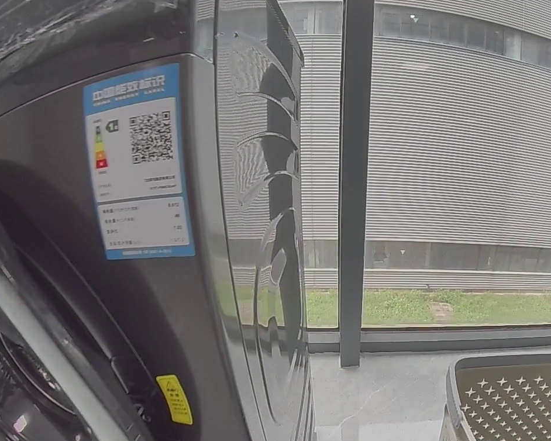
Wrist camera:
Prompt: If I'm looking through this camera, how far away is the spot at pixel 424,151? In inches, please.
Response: 34.2

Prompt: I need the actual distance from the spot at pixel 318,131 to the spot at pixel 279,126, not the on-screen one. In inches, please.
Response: 21.3

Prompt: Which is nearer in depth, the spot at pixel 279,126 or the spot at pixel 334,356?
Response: spot at pixel 279,126

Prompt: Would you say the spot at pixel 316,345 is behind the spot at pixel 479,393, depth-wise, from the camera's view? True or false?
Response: True.

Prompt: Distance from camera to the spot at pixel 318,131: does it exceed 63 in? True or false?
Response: False.

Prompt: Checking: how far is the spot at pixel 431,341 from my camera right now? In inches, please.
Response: 35.3

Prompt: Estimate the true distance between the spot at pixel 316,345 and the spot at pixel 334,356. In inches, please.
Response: 2.9

